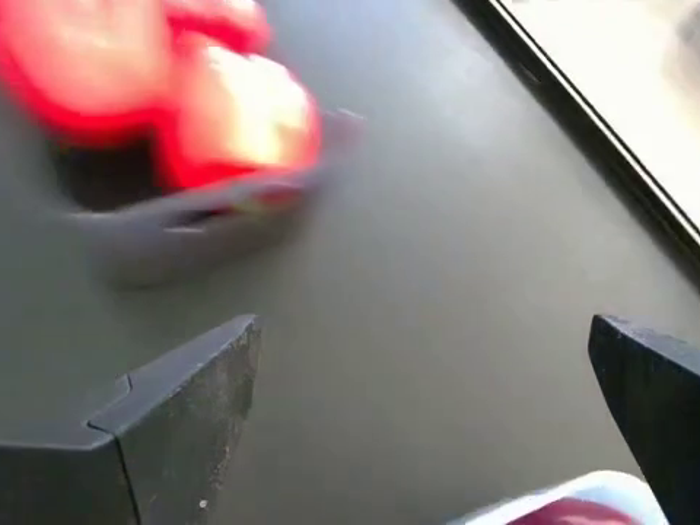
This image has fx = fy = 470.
Along the viewing direction, how far away is the point at <41, 53>, in centimetres?

About 21 centimeters.

Checking: how far is the point at <13, 428> from the point at <197, 429>, in centimetres?

About 21 centimeters.

Please report the distance between the lens and the point at <212, 180>. Use centimetres.

About 24 centimeters.

In this picture, how far from the camera is the point at <282, 183>, in centimetres?

About 25 centimeters.

Work out how much farther the point at <457, 388> lies from the camera than the point at <13, 428> does. Use centimetres.

About 5 centimeters.

What's the depth to the point at <169, 387>, in centimetres?

About 7 centimeters.

